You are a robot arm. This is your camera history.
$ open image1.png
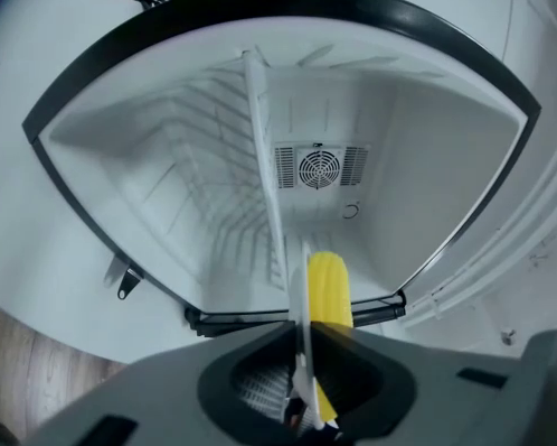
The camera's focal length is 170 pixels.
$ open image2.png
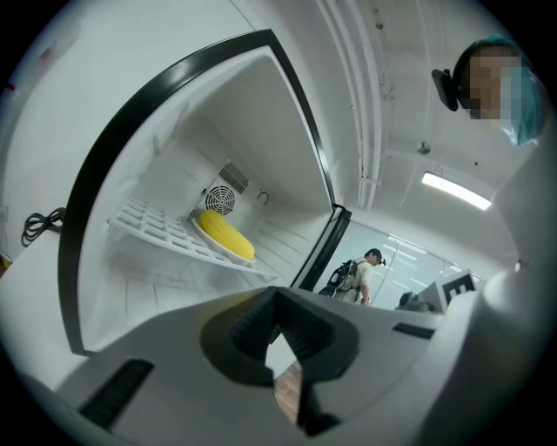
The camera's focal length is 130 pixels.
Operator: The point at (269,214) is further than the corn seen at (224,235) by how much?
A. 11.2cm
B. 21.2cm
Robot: B. 21.2cm
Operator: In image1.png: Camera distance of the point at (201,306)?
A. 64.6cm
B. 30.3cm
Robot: B. 30.3cm
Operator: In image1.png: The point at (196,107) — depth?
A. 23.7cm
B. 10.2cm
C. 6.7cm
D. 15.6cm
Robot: A. 23.7cm
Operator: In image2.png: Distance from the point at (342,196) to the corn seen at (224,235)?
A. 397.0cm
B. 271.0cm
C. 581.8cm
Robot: B. 271.0cm
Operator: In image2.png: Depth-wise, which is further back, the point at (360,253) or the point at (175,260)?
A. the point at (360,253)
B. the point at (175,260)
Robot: A. the point at (360,253)
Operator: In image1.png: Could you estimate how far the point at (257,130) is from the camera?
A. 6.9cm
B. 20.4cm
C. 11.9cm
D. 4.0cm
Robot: C. 11.9cm
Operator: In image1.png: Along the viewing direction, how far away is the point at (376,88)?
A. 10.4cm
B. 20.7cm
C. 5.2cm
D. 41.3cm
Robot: B. 20.7cm
